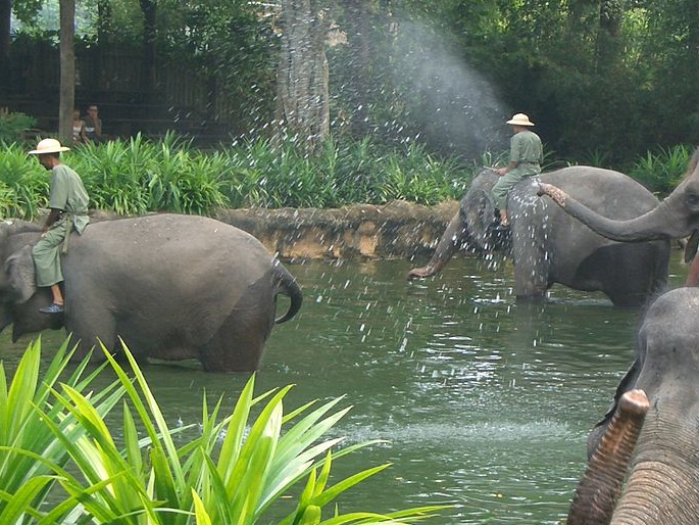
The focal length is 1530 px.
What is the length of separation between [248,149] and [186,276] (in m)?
11.2

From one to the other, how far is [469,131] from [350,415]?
17.5 m

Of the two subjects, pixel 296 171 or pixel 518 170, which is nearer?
pixel 518 170

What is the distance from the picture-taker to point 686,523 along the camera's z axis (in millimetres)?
4679

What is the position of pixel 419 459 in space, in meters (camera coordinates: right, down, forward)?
(0.41, 1.14, 8.88)

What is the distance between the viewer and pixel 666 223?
1259cm

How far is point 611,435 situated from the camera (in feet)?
13.7

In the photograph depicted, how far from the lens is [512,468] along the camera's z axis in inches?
341

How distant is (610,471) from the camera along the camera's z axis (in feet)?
13.7

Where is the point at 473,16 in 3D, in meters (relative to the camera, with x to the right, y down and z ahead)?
(2.22, -4.39, 27.29)

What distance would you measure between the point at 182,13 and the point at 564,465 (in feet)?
66.2

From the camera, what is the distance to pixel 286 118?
2365 cm

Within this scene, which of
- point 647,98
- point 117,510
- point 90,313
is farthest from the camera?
point 647,98

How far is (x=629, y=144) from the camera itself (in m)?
26.3

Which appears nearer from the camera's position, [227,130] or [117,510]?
[117,510]

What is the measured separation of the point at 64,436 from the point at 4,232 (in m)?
12.1

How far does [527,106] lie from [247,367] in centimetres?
1674

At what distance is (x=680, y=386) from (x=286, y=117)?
19.0m

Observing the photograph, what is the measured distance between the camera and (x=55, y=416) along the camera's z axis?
4869 mm

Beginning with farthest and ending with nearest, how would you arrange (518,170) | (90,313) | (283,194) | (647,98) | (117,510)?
(647,98), (283,194), (518,170), (90,313), (117,510)

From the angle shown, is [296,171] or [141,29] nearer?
[296,171]

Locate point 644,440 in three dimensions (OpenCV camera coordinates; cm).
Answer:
(94, 57, 482)

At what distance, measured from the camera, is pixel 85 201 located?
11346mm
